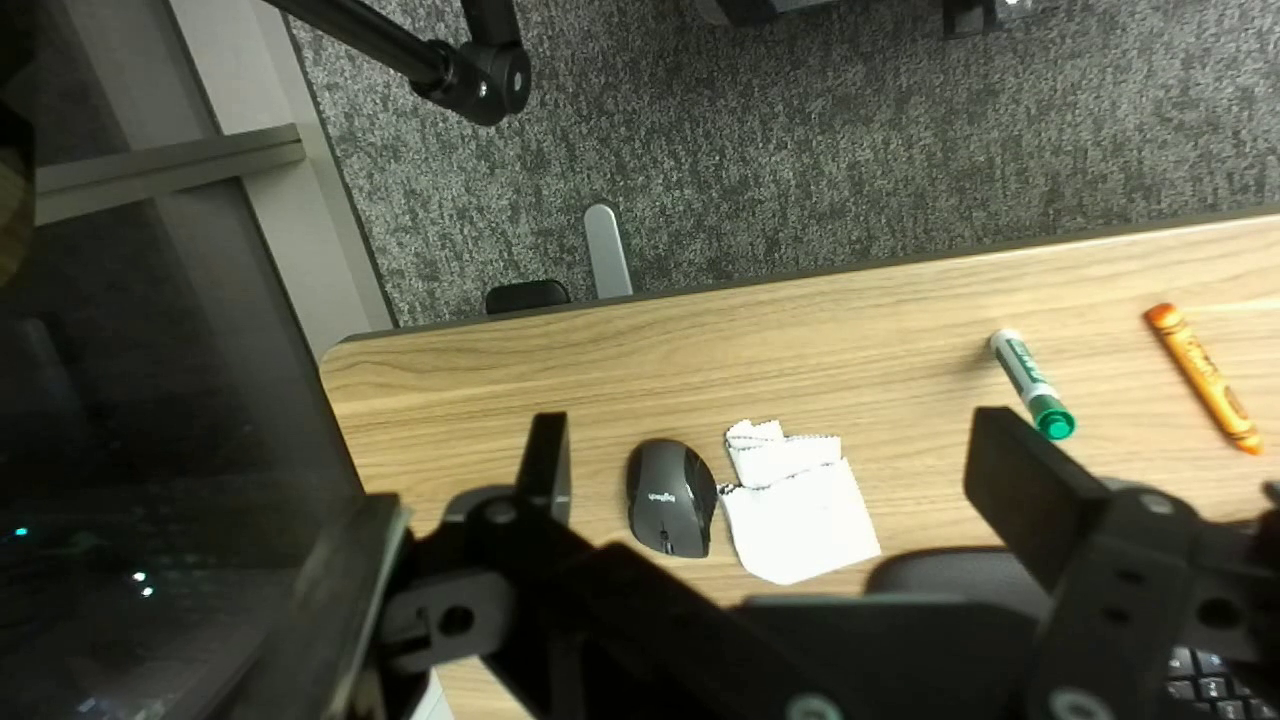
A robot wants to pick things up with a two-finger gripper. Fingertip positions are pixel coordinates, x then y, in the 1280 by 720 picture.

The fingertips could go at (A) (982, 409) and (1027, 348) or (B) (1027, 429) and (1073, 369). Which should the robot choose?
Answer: B

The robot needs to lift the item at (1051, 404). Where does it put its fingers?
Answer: [[1029, 424], [1054, 372]]

